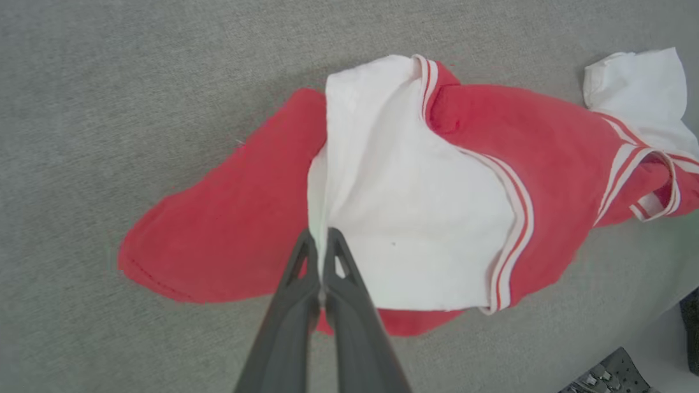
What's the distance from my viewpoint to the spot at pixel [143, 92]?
0.169 m.

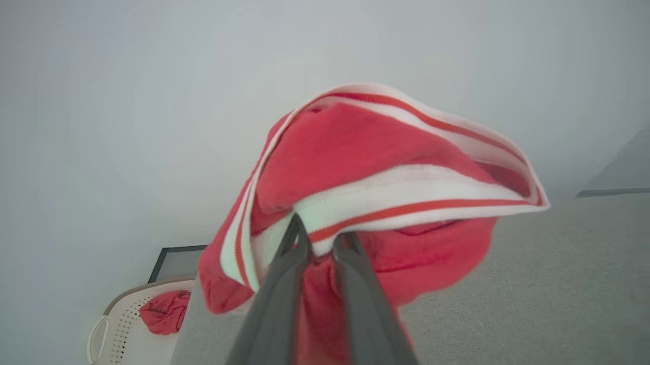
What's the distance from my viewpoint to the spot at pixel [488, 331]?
0.318 m.

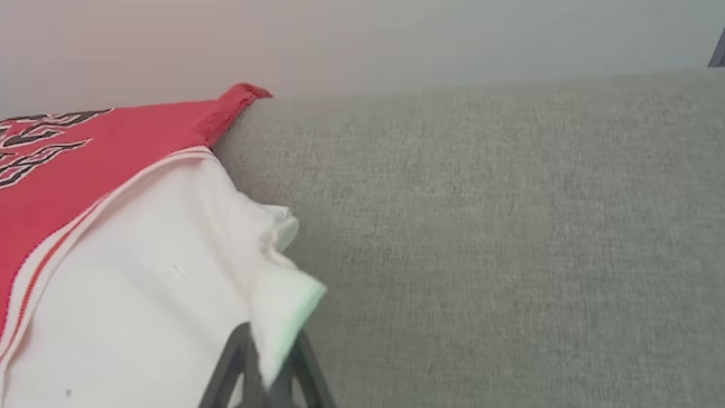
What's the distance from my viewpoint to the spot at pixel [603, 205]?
0.233 m.

